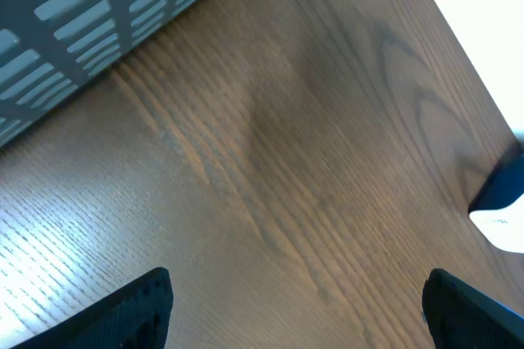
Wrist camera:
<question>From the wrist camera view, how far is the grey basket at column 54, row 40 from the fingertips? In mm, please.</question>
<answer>The grey basket lies roughly 138 millimetres from the fingertips.</answer>
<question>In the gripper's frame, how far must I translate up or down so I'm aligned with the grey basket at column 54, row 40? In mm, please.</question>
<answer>The gripper's vertical error to the grey basket at column 54, row 40, expressed in its own frame, is 65 millimetres up.</answer>
